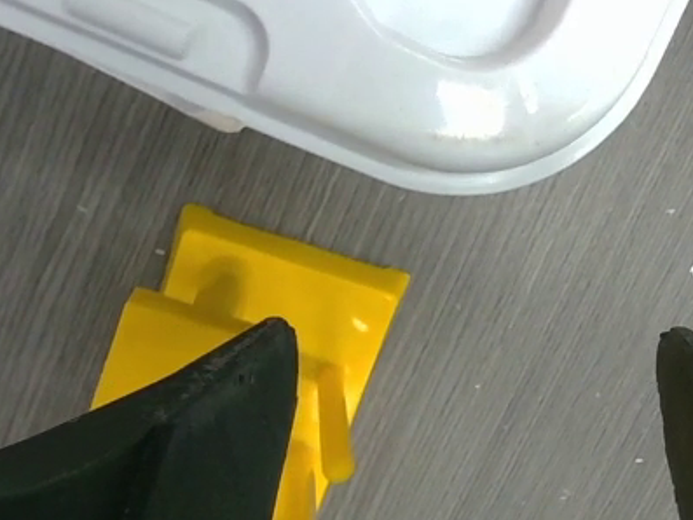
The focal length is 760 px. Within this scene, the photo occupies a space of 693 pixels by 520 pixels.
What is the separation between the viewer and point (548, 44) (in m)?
0.11

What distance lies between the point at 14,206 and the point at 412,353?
0.458ft

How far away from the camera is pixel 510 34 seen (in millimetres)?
108

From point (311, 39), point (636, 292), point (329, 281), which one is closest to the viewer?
point (311, 39)

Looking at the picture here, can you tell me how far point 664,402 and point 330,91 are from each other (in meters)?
0.09

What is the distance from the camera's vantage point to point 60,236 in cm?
26.4

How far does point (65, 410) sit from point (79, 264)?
2.07 inches

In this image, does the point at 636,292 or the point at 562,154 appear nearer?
the point at 562,154

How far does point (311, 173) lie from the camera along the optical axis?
0.26 meters

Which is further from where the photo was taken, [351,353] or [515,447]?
[515,447]

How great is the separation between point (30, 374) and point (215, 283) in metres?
0.07

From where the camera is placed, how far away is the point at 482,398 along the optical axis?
0.936 ft

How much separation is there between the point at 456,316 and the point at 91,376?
127 millimetres

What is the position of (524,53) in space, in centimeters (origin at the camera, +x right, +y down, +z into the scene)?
(2.6, -3.0, 10.8)

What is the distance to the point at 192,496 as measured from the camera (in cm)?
10.3

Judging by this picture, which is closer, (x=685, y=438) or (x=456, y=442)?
(x=685, y=438)

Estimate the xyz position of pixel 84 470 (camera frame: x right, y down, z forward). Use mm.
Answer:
(-26, 21, 82)

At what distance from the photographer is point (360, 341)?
26.3cm

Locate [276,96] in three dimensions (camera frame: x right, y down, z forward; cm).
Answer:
(-0.9, -2.3, 10.8)

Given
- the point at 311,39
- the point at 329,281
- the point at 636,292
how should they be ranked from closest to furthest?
the point at 311,39, the point at 329,281, the point at 636,292

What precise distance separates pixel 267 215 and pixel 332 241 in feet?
0.08

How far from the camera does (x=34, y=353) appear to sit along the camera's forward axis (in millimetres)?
274

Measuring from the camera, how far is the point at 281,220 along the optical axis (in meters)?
0.27
